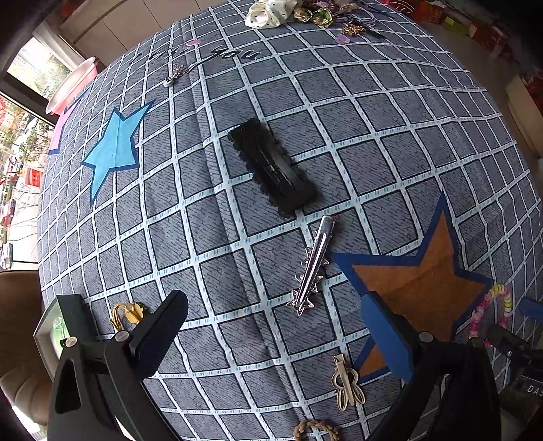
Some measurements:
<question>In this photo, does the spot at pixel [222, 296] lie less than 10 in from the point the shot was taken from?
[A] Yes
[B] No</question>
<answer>A</answer>
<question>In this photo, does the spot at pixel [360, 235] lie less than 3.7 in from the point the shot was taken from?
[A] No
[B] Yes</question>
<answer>A</answer>
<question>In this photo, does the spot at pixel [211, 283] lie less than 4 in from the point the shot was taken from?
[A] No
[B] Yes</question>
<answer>A</answer>
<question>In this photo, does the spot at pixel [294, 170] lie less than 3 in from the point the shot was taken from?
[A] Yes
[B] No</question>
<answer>B</answer>
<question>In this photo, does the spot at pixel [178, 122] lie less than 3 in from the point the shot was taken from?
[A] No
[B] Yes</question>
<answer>A</answer>
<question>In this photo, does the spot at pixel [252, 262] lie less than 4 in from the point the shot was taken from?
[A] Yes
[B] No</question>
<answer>B</answer>
